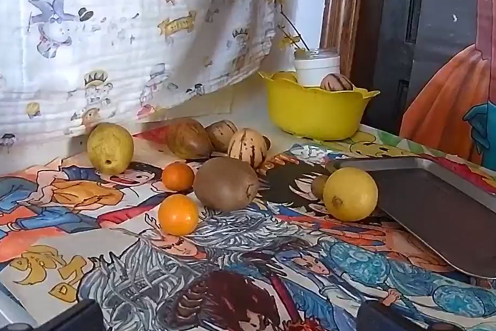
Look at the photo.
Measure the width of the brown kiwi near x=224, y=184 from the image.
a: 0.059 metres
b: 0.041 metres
a
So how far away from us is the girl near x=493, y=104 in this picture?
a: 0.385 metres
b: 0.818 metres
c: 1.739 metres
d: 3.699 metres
b
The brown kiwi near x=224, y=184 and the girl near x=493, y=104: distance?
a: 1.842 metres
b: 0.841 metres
b
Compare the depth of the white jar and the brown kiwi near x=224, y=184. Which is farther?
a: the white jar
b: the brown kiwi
a
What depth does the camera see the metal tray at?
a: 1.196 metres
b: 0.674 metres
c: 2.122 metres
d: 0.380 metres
d
